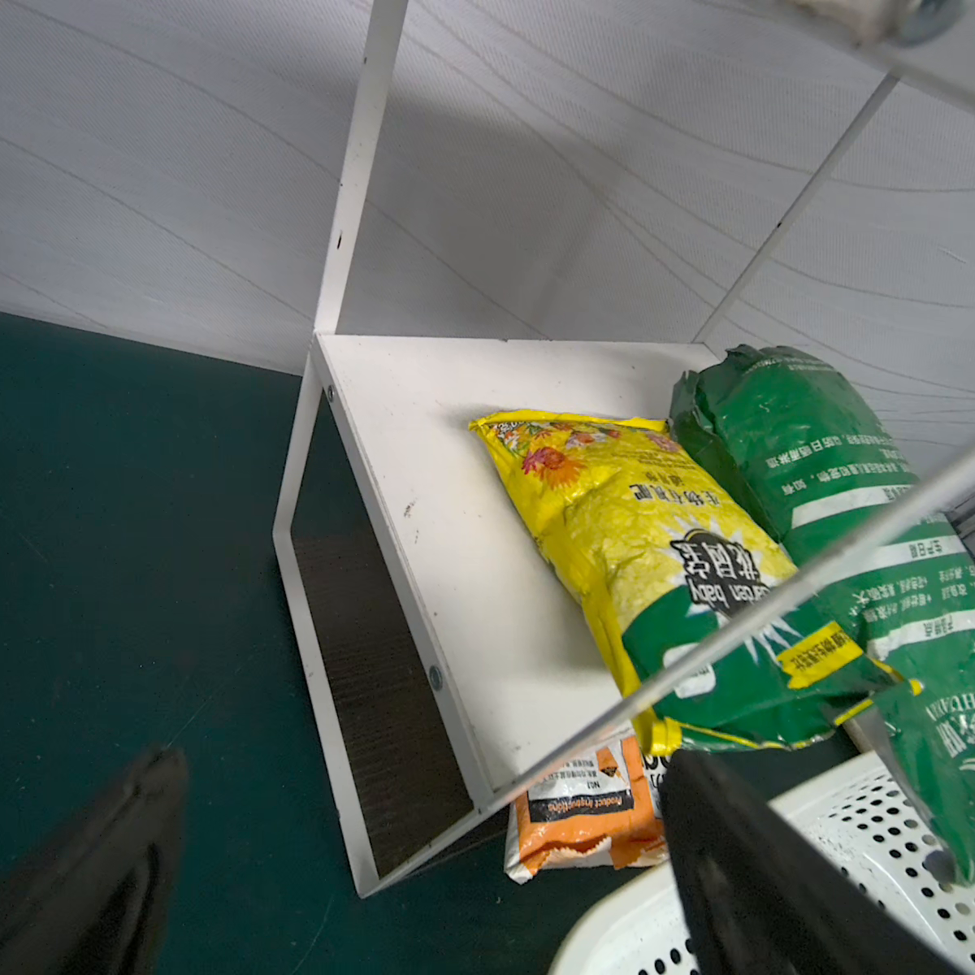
Input: Is the gripper's aim off the yellow bag at pixel (657, 553) by no more than 2 inches? (Y/N)
Output: N
Input: How far is the yellow bag at pixel (657, 553) beyond where the jaws currently end, along the gripper axis in inches?
Output: 3.3 inches
